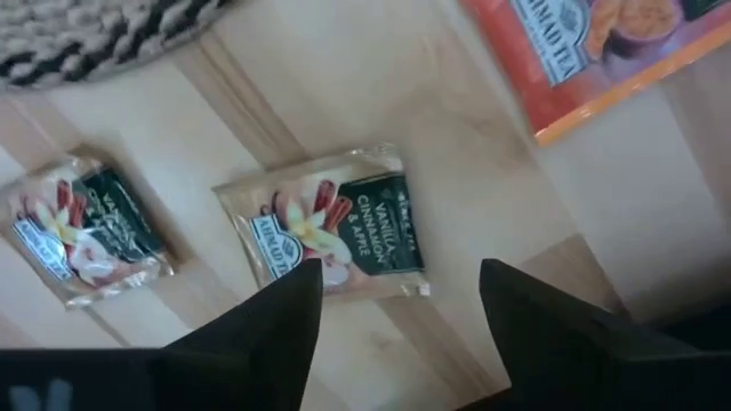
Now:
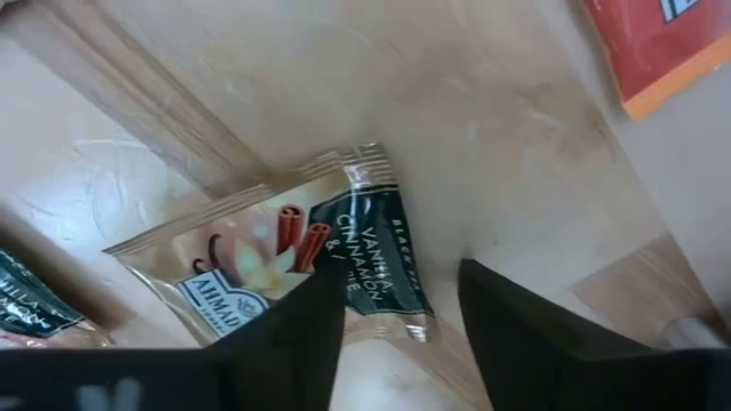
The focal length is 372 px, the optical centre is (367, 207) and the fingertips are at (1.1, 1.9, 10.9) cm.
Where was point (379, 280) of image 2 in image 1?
[385, 244]
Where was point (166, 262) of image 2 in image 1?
[244, 203]
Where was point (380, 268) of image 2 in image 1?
[387, 235]
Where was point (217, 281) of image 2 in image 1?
[273, 223]
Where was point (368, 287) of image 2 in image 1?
[376, 251]
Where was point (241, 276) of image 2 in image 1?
[288, 223]
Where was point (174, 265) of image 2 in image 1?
[249, 206]
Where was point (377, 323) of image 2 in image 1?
[379, 283]
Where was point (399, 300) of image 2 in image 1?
[399, 262]
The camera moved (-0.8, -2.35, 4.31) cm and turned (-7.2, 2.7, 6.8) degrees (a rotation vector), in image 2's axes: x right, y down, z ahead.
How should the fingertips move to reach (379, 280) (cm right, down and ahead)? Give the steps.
In image 1: (385, 244)
Lens distortion: small
With the camera's turn undone = (385, 244) rotated by (7.2, -2.7, -6.8) degrees = (369, 196)
Disparity in y = 196 - 280 = -84 px
Pixels from centre = 196 - 207 = -11 px
Depth = (focal length * move down - pixels from centre * move ahead) / disparity = (372 * (-2.35) - (-11) * 4.31) / (-84) = (-874.2 - (-47.41)) / (-84) = -826.79 / (-84) = 9.8 cm
Right of the camera = (x - centre x) * depth / focal length = (379 - 367) * 9.8 / 372 = 0.3 cm
Down from the camera = (y - centre y) * depth / focal length = (280 - 207) * 9.8 / 372 = 1.9 cm
From the fingertips = (right, down, depth) - fingertips = (0.3, 1.9, 9.8) - (1.1, 1.9, 10.9) = (-0.8, 0.0, -1.1) cm
Between the fingers? yes
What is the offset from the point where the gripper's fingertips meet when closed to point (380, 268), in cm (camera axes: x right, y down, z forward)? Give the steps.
In image 1: (387, 235)
Lens distortion: small
With the camera's turn undone = (387, 235) rotated by (7.2, -2.7, -6.8) degrees = (370, 187)
Disparity in y = 187 - 268 = -81 px
Pixels from centre = 187 - 207 = -20 px
Depth = (focal length * move down - pixels from centre * move ahead) / disparity = (372 * (-2.35) - (-20) * 4.31) / (-81) = (-874.2 - (-86.2)) / (-81) = -788 / (-81) = 9.7 cm
Right of the camera = (x - centre x) * depth / focal length = (380 - 367) * 9.7 / 372 = 0.3 cm
Down from the camera = (y - centre y) * depth / focal length = (268 - 207) * 9.7 / 372 = 1.6 cm
From the fingertips = (right, down, depth) - fingertips = (0.3, 1.6, 9.7) - (1.1, 1.9, 10.9) = (-0.8, -0.3, -1.2) cm
Between the fingers? yes
